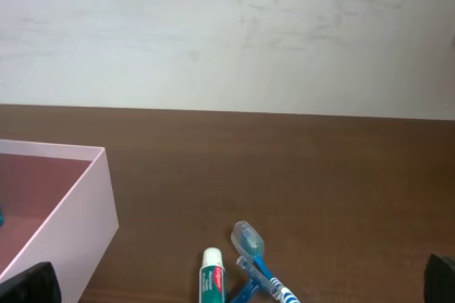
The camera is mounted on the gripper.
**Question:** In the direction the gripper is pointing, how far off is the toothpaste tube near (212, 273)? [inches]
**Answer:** 5.6 in

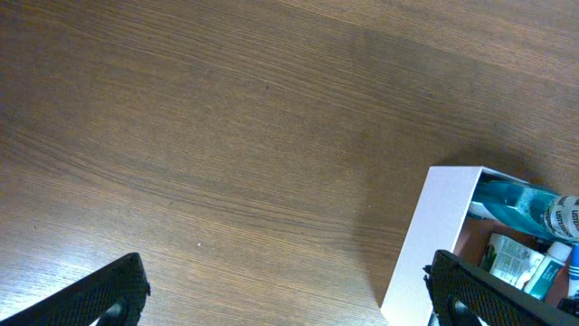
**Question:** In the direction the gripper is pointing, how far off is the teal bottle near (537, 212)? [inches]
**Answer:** 4.5 in

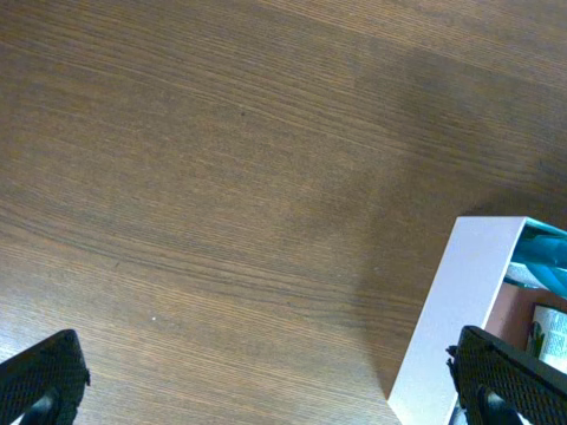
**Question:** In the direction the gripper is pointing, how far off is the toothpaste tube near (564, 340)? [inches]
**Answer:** 7.1 in

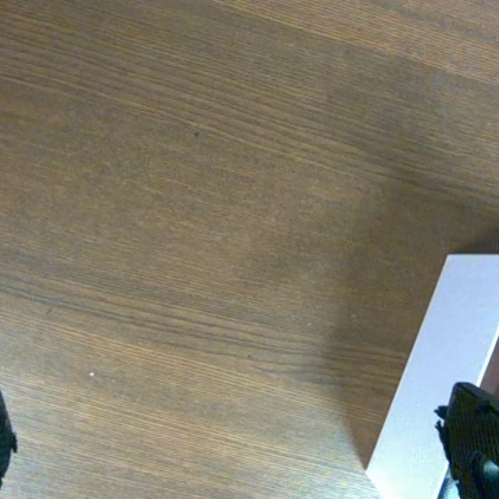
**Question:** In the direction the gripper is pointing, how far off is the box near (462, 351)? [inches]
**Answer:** 6.6 in

